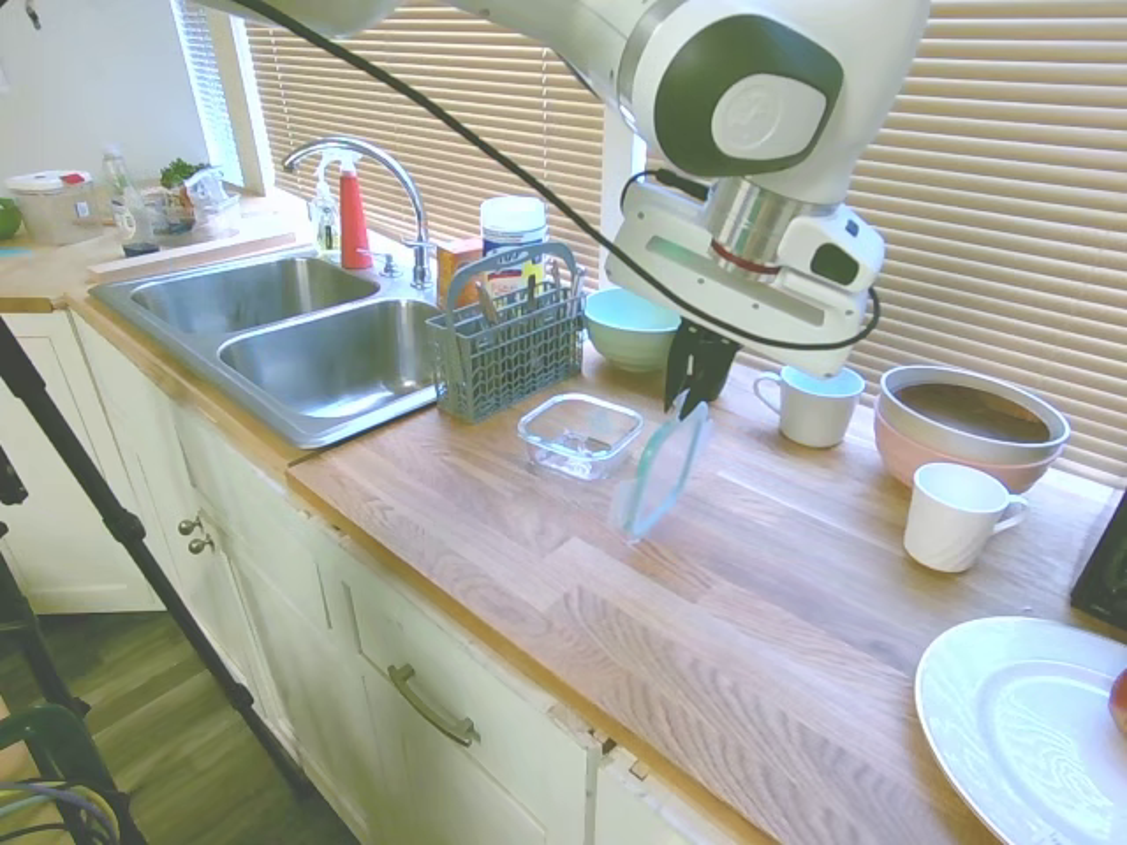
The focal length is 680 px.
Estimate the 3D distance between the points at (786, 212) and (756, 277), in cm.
6.5
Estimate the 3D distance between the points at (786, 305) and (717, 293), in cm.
5.0
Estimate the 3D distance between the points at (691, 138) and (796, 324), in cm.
18.4
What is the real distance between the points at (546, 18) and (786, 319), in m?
0.254
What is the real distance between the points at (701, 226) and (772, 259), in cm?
6.1
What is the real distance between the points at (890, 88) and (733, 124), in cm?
10.8
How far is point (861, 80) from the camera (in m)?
0.381
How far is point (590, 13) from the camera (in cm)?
40.8
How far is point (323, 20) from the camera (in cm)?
27.6
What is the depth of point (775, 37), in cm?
33.8
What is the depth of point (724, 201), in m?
0.454
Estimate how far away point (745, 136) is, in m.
0.365
